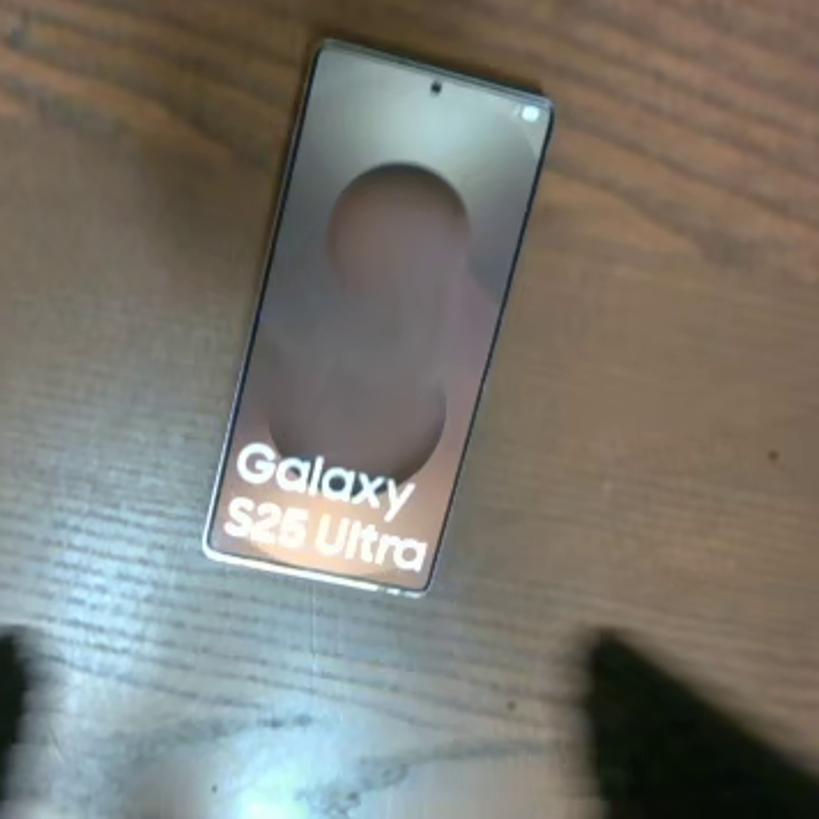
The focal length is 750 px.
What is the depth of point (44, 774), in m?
0.256
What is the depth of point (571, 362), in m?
0.252
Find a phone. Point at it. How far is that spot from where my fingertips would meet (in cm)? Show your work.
Where the fingertips would meet: pixel (303, 670), depth ~ 9.5 cm
Phone: pixel (422, 139), depth ~ 22.4 cm
Ahead = object depth - fingertip depth = 22.4 - 9.5 = 12.9 cm
Right of the fingertips ~ 3.4 cm
Down from the fingertips ~ -11.4 cm
Straight-line distance = sqrt(ahead**2 + right**2 + down**2) = sqrt(12.9**2 + 3.4**2 + (-11.4)**2) = 17.5 cm
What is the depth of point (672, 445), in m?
0.261
